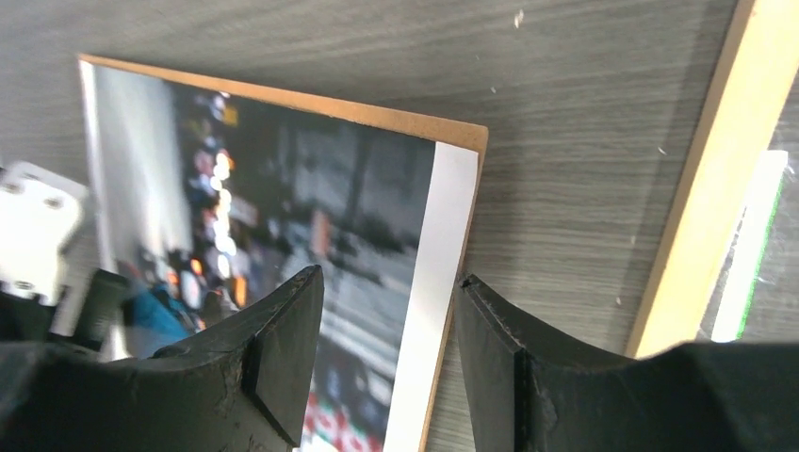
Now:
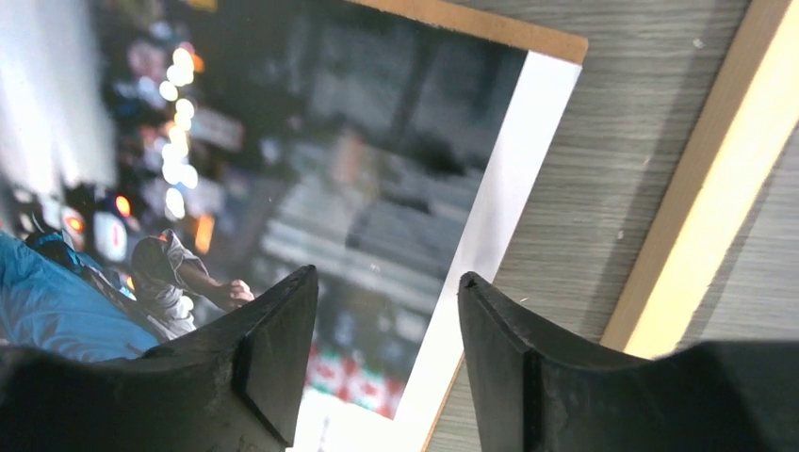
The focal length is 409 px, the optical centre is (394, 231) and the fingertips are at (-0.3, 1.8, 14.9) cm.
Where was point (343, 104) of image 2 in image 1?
[314, 191]
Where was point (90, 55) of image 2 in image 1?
[177, 161]
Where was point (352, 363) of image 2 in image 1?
[342, 417]
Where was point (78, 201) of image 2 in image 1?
[174, 262]
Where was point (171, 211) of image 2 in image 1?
[222, 272]
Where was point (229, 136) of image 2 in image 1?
[250, 216]
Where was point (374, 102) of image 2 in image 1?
[334, 189]
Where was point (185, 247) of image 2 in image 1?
[231, 300]
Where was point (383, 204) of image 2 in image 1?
[348, 275]
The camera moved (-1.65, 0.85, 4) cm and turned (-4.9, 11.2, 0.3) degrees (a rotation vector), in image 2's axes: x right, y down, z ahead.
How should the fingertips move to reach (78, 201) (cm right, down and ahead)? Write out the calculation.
Match in image 1: (174, 262)
Lens distortion: too large to triangulate
Estimated depth ≈ 19.9 cm
Right of the camera ≈ -15.6 cm
Down from the camera ≈ -1.5 cm
From the fingertips = (right, down, depth) − fingertips = (-15.6, -1.5, 19.9) − (-0.3, 1.8, 14.9) = (-15.3, -3.3, 5.0) cm
Is that point where the fingertips would close? no
